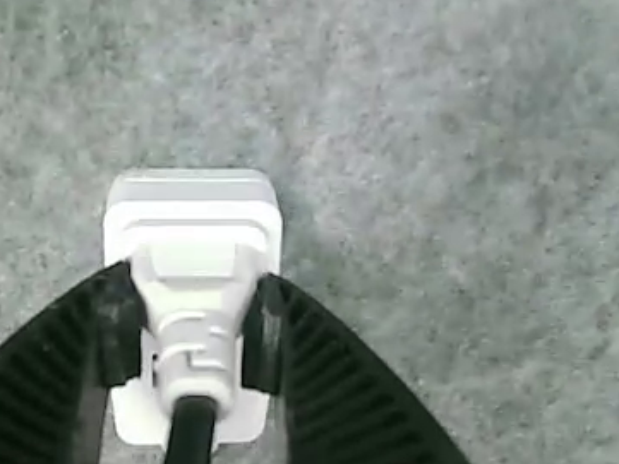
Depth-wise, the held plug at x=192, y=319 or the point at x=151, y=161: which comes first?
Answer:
held plug at x=192, y=319
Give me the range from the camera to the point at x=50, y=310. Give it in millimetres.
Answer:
115
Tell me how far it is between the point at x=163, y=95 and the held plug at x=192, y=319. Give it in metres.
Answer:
0.043
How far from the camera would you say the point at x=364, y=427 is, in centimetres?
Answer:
9.9
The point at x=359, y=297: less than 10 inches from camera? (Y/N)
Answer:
Y
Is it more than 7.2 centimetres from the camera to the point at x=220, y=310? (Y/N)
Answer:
Y
